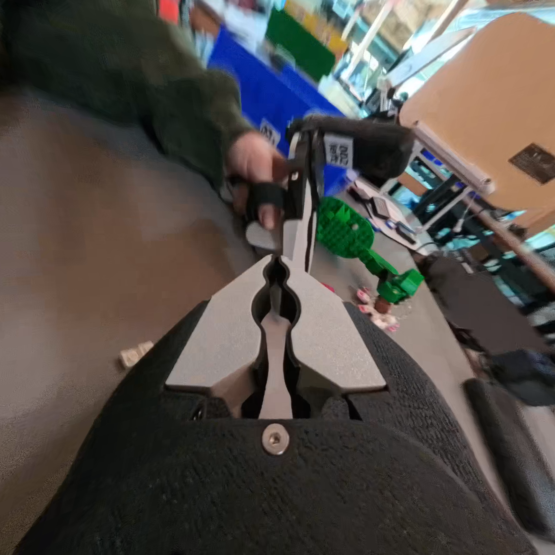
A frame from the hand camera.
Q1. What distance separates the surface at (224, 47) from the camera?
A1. Approximately 13 inches.

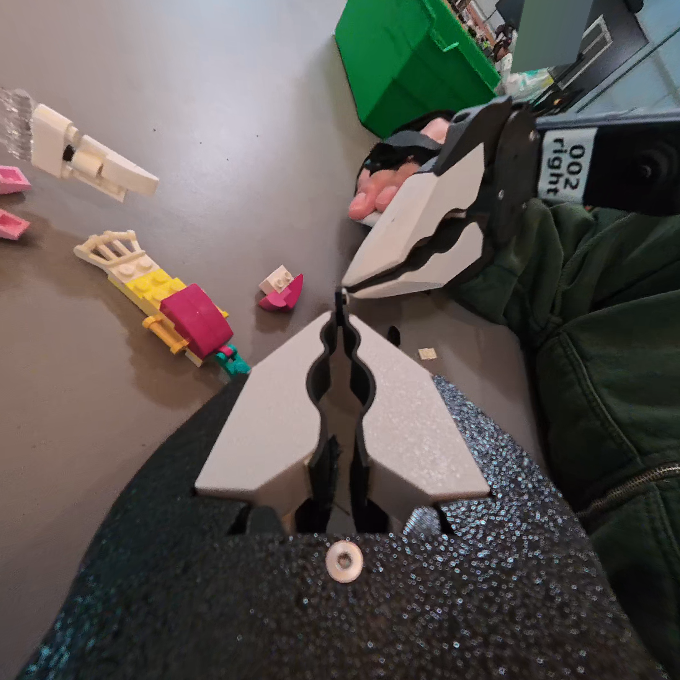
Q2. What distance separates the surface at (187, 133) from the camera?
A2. Approximately 7 inches.

